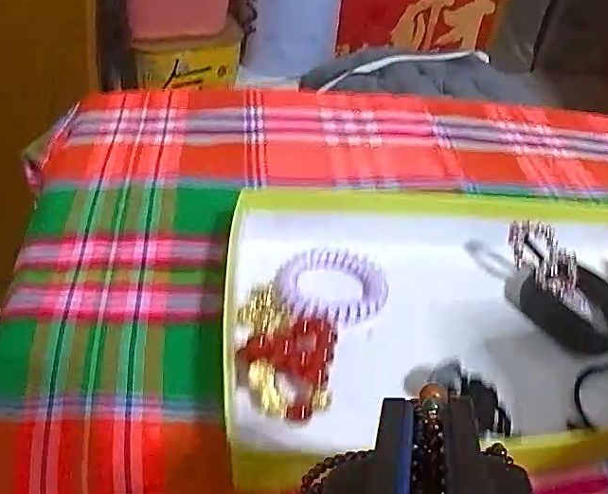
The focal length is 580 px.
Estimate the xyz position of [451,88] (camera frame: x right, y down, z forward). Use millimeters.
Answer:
(248, -277, 963)

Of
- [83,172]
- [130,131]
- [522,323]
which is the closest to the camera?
[522,323]

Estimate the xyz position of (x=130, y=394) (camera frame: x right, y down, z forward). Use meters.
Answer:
(-0.077, 0.062, 0.238)

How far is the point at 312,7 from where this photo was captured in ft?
3.31

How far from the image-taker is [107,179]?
1.155 feet

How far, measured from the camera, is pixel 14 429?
8.57 inches

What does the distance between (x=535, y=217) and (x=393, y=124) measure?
0.15m

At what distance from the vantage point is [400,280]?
0.30m

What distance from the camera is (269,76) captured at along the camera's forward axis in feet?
3.56

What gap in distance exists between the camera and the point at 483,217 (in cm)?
31.9

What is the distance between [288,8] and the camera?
3.283 feet

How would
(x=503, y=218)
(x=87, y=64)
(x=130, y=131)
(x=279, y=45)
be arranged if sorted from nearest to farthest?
(x=503, y=218)
(x=130, y=131)
(x=87, y=64)
(x=279, y=45)

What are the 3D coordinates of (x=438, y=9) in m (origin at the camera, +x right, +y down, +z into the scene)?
(0.274, -0.521, 1.177)

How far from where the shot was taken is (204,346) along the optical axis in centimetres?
26.2

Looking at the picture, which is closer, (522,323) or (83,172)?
(522,323)

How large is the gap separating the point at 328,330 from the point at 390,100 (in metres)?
0.26

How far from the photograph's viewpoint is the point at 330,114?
0.43m

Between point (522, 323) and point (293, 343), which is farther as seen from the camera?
point (522, 323)

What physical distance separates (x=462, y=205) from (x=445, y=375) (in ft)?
0.38

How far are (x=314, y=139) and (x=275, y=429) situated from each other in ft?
0.76

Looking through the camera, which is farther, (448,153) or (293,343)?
(448,153)

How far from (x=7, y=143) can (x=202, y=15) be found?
1.307 ft

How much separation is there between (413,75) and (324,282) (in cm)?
78.1
